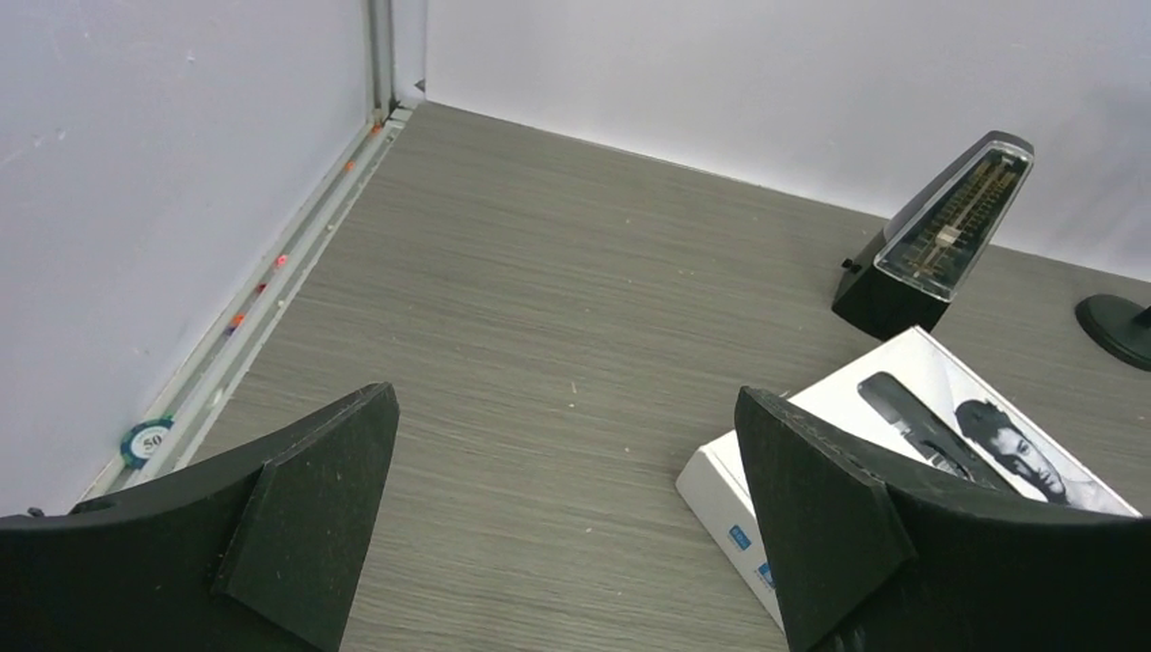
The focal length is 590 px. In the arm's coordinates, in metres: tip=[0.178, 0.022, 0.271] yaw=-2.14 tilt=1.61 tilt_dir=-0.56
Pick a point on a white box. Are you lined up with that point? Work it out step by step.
White box: pixel (912, 359)
Spot straight below the gripper: below the image
Offset right in the image: about 0.330 m
Offset up in the image: about 0.222 m
Image right, in the arm's axes = (cos(yaw), sin(yaw)) = (cos(-2.14), sin(-2.14)) = (-0.539, -0.842)
Image up, in the arm's axes = (-sin(yaw), cos(yaw)) = (0.842, -0.539)
Move = offset right * image right + offset up * image up = 0.330 * (-0.539, -0.842) + 0.222 * (0.842, -0.539) = (0.009, -0.398) m
New position = tip + move = (0.178, 0.022) + (0.009, -0.398) = (0.187, -0.376) m
Distance to move = sqrt(0.009^2 + (-0.398)^2) = 0.398 m
Lined up (within 0.02 m)? 0.398 >= 0.02, so no
